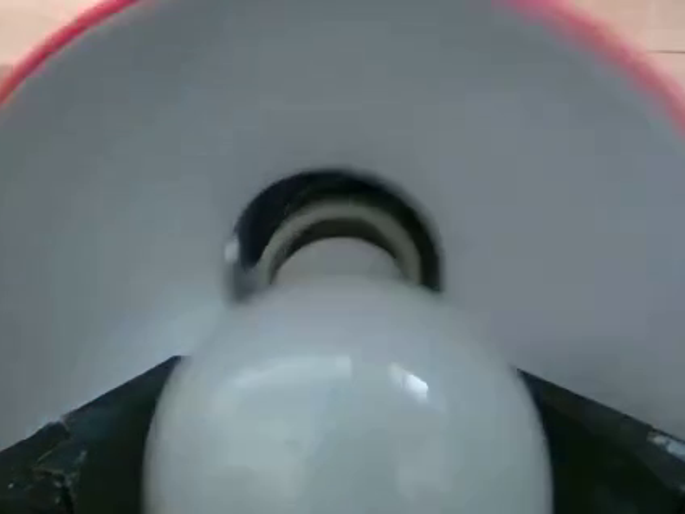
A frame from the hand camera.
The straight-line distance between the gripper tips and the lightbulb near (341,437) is 3.8 cm.
